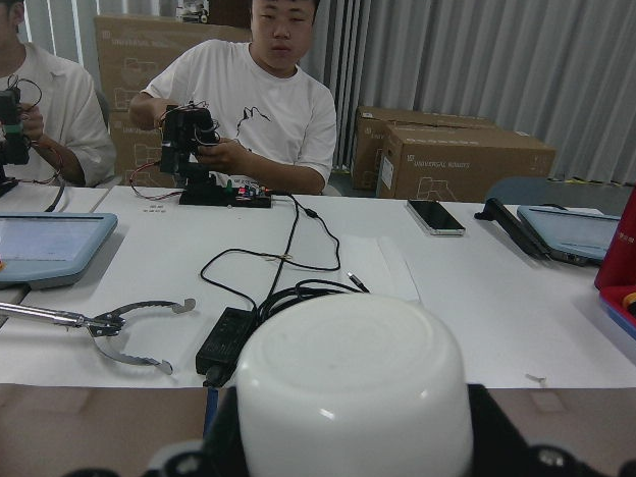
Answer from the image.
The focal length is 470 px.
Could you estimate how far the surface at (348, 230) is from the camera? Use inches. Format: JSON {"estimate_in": 38.2}
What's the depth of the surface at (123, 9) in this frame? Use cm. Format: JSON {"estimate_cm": 284.5}
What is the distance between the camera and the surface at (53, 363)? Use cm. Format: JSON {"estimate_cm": 58.2}
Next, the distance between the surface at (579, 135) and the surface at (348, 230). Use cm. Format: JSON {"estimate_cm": 325.4}
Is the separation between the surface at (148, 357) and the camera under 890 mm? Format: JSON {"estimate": true}
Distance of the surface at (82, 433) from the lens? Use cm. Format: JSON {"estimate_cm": 41.1}
